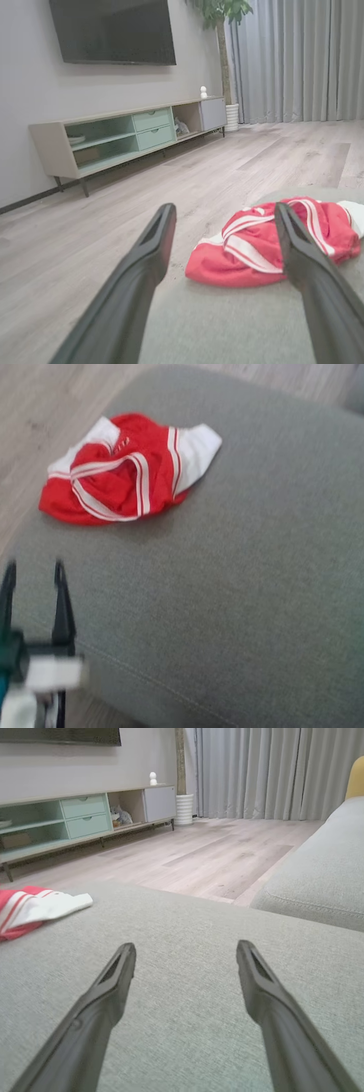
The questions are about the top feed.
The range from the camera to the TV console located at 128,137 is 214.6 cm.
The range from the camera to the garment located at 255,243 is 28.1 cm.
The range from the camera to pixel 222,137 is 320.4 cm.
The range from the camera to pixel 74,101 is 206.6 cm.
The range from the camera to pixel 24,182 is 187.0 cm.
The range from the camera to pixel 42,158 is 190.7 cm.
